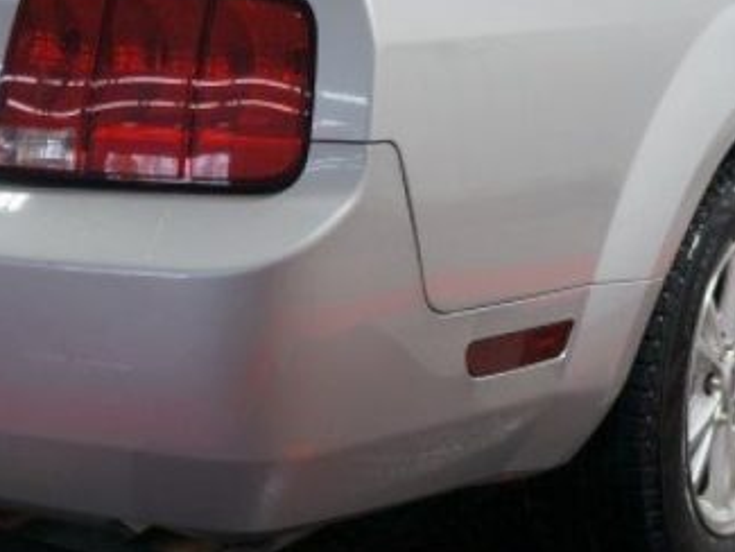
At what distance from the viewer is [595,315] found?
66.0 inches

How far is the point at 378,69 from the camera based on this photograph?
1360 millimetres

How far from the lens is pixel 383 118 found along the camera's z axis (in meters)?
1.36

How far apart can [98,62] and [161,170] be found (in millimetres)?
126

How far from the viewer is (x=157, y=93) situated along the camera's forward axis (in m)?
1.37

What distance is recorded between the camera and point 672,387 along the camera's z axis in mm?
1829

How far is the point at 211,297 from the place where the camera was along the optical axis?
1.29m

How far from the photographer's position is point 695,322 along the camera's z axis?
186cm

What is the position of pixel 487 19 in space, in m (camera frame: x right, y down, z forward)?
(0.12, -0.26, 1.50)

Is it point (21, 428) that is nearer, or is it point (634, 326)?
point (21, 428)

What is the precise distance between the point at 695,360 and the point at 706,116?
33 centimetres

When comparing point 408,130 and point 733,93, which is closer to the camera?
point 408,130

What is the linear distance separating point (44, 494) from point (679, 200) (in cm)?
83

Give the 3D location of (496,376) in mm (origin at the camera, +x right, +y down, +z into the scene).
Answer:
(135, 105, 1567)

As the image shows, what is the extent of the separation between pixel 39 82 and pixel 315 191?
300 millimetres

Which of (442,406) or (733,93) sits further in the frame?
(733,93)

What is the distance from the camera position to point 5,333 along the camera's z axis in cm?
136

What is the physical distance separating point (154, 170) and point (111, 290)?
0.13 m

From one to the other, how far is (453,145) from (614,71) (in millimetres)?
318

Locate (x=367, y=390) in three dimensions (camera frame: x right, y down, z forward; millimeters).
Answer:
(-1, 108, 1412)

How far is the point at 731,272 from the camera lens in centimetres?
201
